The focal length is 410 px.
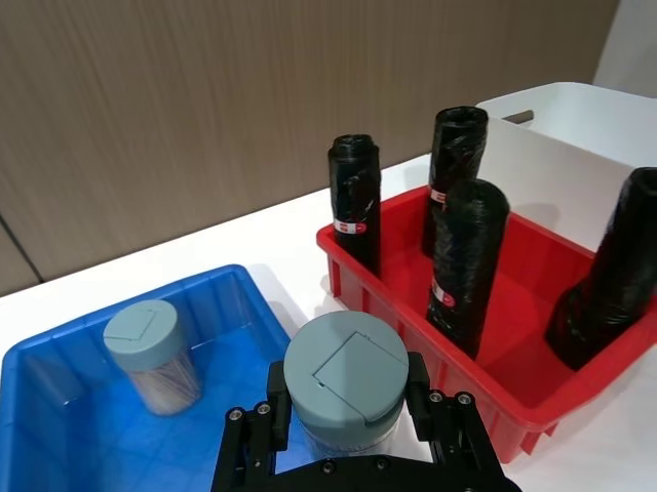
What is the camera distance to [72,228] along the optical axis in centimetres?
43.9

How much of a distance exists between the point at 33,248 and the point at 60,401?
0.655 ft

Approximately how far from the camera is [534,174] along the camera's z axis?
45.3 cm

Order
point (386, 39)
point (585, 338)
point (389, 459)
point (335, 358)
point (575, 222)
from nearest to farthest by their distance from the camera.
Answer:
point (389, 459), point (335, 358), point (585, 338), point (575, 222), point (386, 39)

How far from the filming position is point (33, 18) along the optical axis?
0.342m

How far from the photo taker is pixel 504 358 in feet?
1.114

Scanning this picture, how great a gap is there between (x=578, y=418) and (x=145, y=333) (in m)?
0.319

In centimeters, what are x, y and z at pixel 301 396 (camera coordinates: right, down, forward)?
(-1.1, 6.0, 15.7)

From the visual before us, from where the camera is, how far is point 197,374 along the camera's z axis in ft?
1.038

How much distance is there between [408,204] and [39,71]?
36.5 cm

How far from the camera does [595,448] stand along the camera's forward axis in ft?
0.928

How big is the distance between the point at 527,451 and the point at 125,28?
0.484 metres

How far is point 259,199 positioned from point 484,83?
0.416m

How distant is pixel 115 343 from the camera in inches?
10.31

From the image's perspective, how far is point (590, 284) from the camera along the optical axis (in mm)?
293

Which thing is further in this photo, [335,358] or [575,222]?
[575,222]

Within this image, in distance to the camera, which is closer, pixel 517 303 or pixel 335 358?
pixel 335 358

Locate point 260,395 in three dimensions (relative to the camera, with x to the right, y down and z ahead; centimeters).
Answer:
(-5.6, 12.2, 32.0)

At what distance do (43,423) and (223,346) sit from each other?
13.6 centimetres

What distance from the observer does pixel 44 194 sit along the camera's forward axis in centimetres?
41.0

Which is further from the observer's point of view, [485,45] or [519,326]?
[485,45]

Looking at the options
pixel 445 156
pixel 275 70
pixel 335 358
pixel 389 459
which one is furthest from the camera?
pixel 275 70

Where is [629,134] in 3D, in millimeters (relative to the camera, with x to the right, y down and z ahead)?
(391, -140, 522)
